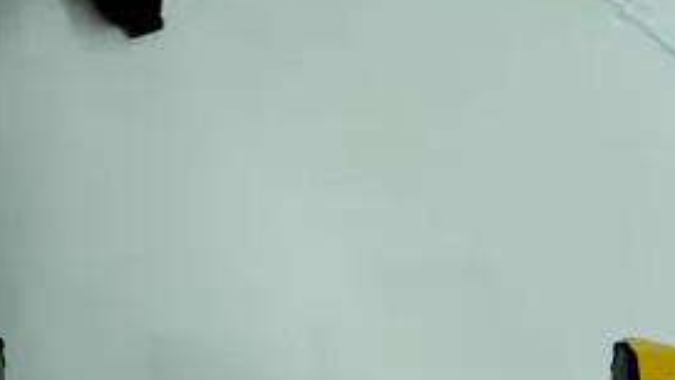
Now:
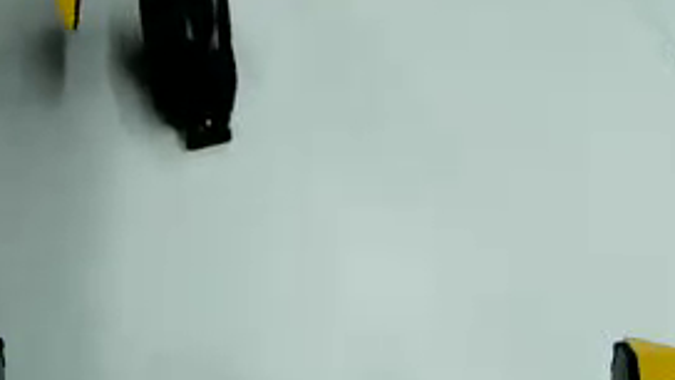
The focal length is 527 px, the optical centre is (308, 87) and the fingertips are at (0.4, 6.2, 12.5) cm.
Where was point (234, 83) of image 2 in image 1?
out of view
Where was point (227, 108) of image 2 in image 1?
[158, 3]
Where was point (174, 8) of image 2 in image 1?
out of view
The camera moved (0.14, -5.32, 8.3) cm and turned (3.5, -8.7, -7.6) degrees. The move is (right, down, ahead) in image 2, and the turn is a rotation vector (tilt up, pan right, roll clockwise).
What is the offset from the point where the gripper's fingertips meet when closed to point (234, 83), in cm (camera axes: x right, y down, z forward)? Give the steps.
In image 1: out of view, so can't triangulate
Estimated depth ≈ 27.1 cm
Right of the camera = (x − centre x) × depth ÷ focal length = (234 − 308) × 27.1 ÷ 527 = -3.8 cm
Down from the camera = (y − centre y) × depth ÷ focal length = (83 − 87) × 27.1 ÷ 527 = -0.2 cm
From the fingertips = (right, down, depth) − fingertips = (-3.8, -0.2, 27.1) − (0.4, 6.2, 12.5) = (-4.2, -6.4, 14.6) cm
Is that point where the fingertips would close? no
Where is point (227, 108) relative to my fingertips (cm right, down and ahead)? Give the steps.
In image 1: (158, 3)
Lens distortion: small
Corrected for the turn = (158, 3) rotated by (-3.5, 8.7, 7.6) degrees = (252, 25)
Shift in y = 25 − 108 = -83 px
Pixels from centre = 25 − 87 = -62 px
Depth = (focal length × move down − pixels from centre × move ahead) ÷ shift = (527 × (-5.32) − (-62) × 8.3) ÷ (-83) = (-2803.64 − (-514.6)) ÷ (-83) = -2289.04 ÷ (-83) = 27.6 cm
Right of the camera = (x − centre x) × depth ÷ focal length = (227 − 308) × 27.6 ÷ 527 = -4.2 cm
Down from the camera = (y − centre y) × depth ÷ focal length = (108 − 87) × 27.6 ÷ 527 = 1.1 cm
From the fingertips = (right, down, depth) − fingertips = (-4.2, 1.1, 27.6) − (0.4, 6.2, 12.5) = (-4.6, -5.1, 15.1) cm
Is that point where the fingertips would close? no
